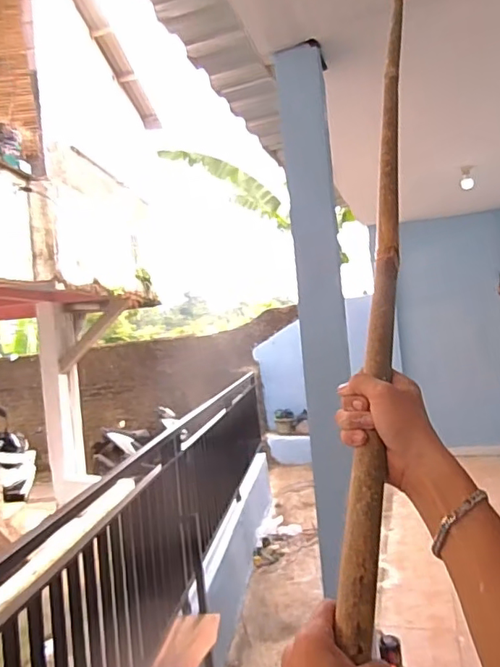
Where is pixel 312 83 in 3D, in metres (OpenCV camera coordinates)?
(0.231, -0.928, 1.965)

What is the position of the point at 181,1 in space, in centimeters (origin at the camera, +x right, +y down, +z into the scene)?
(-29.6, -143.0, 225.8)

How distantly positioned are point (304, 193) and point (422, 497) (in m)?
1.73

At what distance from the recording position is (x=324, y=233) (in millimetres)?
2065

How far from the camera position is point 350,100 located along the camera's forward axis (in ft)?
7.36

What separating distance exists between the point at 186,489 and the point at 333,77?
6.288 feet

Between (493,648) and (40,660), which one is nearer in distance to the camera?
(493,648)

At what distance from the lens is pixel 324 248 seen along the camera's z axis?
6.820 feet

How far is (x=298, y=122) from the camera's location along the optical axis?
195.3 centimetres

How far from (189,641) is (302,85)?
7.036 ft

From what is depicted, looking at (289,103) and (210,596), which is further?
(210,596)

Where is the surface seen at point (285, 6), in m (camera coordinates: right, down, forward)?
(0.118, -1.091, 1.756)

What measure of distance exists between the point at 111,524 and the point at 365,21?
198.9 centimetres

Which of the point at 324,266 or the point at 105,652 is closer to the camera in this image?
the point at 105,652

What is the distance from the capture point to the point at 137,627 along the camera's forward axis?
1813mm

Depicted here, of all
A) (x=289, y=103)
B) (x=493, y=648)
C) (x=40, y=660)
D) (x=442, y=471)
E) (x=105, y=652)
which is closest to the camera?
(x=493, y=648)

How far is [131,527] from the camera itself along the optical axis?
191.2 centimetres

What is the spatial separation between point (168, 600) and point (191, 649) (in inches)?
7.98

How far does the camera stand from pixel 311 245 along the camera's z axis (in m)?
2.08

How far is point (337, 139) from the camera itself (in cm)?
235.5

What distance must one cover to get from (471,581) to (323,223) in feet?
5.75

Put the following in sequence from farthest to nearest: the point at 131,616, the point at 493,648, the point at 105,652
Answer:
the point at 131,616
the point at 105,652
the point at 493,648

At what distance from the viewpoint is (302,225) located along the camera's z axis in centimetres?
207.9
